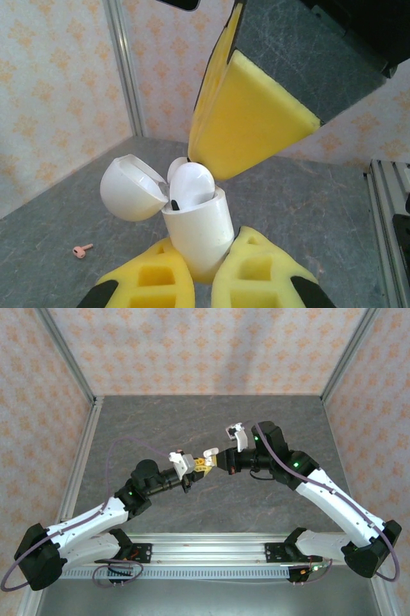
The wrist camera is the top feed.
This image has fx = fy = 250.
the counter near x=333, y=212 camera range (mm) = 482
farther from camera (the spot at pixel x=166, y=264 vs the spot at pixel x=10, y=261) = spot at pixel x=10, y=261
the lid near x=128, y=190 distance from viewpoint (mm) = 70
